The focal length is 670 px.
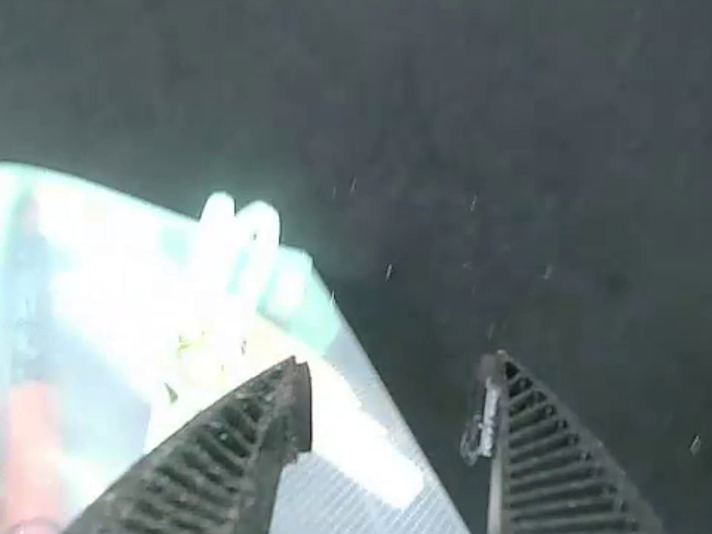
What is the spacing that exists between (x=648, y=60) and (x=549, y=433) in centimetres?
24.9

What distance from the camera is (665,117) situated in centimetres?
30.3

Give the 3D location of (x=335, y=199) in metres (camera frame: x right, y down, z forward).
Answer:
(-0.009, -0.029, 0.291)

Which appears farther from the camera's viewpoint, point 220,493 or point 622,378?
point 622,378

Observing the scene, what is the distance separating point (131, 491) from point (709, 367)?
0.285 metres

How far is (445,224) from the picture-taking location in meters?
0.296

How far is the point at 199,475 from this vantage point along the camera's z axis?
0.101 meters

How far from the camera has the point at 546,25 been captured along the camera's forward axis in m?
0.299

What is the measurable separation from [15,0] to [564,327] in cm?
26.9

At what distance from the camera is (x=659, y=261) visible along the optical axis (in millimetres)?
304

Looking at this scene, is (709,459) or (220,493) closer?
(220,493)

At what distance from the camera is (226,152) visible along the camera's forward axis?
286 millimetres

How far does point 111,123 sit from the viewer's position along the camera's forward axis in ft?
0.926

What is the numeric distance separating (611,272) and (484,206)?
0.065 meters

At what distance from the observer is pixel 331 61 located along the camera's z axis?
29.1 centimetres

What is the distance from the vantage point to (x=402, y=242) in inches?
11.57

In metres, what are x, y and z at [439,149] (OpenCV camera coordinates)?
(0.037, -0.051, 0.295)

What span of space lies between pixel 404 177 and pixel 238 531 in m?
0.217

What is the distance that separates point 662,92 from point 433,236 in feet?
0.398

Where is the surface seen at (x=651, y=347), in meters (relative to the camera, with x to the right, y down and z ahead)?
(0.134, 0.037, 0.304)
